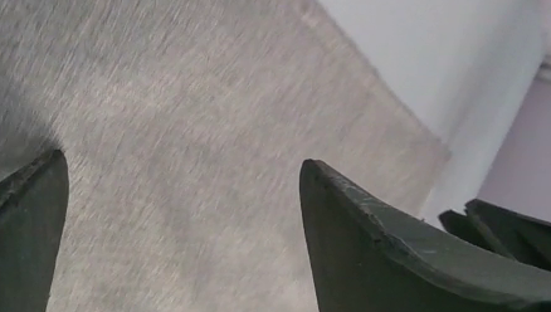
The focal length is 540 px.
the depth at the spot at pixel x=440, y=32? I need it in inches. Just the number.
15.0
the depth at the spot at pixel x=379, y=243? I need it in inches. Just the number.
3.7
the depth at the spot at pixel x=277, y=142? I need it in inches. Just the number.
10.1
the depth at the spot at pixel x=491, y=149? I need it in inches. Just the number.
28.4
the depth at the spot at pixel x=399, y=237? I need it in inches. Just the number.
3.8
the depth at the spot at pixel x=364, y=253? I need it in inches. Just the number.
4.0
